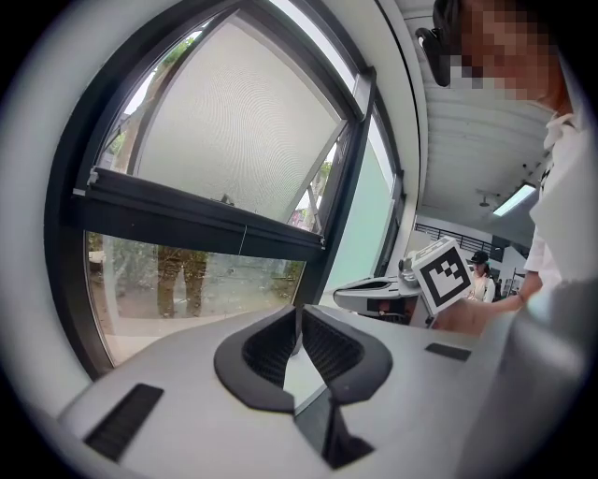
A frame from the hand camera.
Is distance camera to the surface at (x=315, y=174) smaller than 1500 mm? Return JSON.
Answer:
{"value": true}
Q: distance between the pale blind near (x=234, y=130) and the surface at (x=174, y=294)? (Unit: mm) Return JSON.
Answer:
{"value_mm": 727}
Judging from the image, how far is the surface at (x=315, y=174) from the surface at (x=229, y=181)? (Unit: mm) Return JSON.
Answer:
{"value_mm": 473}
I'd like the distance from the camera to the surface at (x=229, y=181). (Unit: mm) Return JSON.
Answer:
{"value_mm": 573}
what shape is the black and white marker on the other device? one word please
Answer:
square
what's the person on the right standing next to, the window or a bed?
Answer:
the window
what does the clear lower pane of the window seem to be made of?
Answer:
it looks like it's made of glass.
